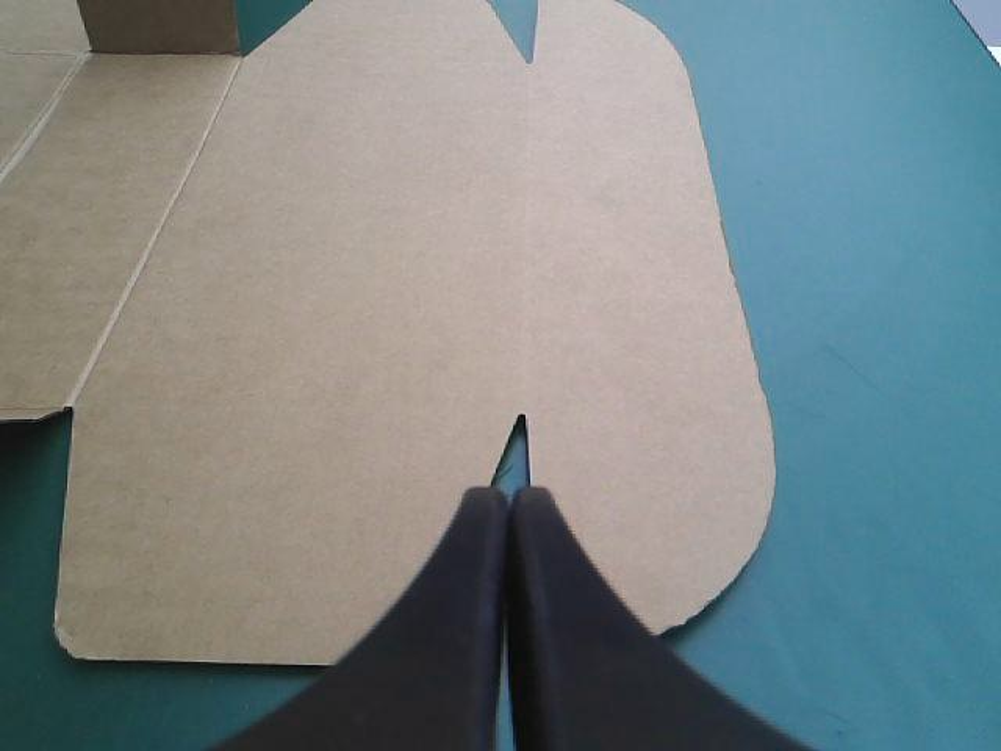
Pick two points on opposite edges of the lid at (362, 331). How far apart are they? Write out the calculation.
Actual size ~ 27.9 cm
Edge pixels: (113, 331), (748, 331)
Size in pixels = 748 - 113 = 635 px
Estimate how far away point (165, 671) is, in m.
0.25
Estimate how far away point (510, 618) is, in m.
0.10
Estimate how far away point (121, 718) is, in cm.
23.8
